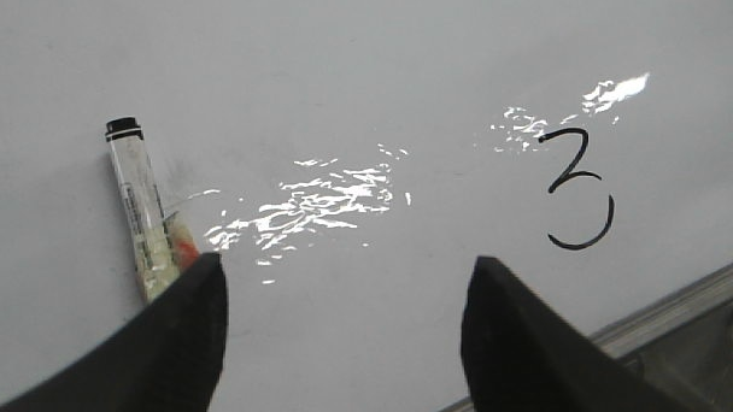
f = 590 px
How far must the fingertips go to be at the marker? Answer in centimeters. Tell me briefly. About 18.6cm.
